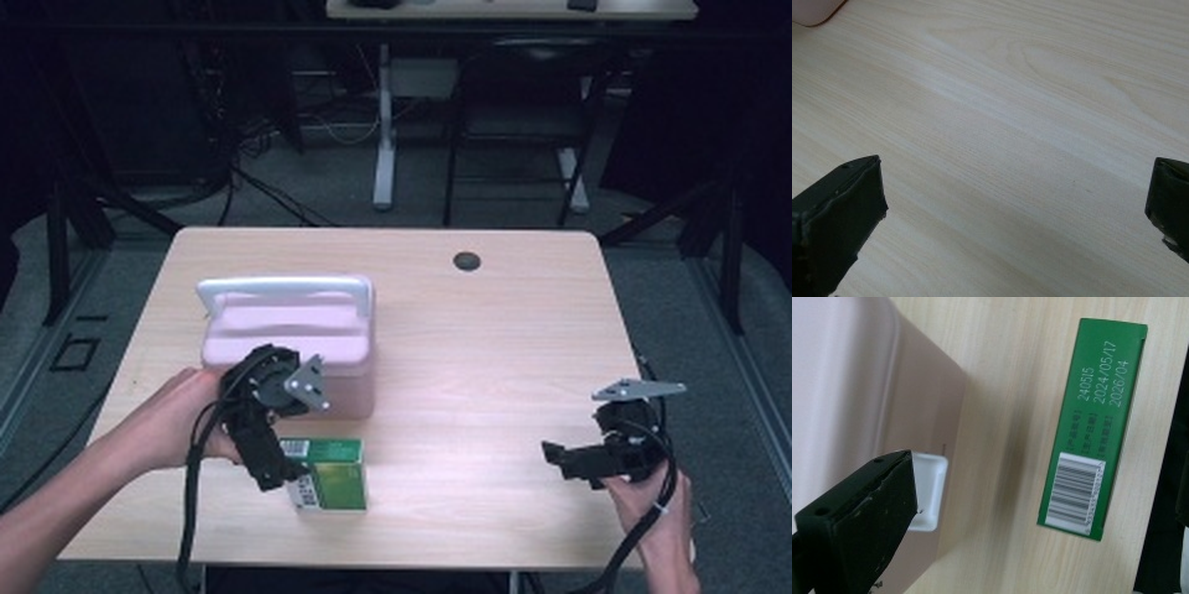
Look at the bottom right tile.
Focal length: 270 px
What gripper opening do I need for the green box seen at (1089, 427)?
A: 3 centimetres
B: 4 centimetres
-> A
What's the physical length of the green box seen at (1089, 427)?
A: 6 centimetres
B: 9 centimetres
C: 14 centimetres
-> B
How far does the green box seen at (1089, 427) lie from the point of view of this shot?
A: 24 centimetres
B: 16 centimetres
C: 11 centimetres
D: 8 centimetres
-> C
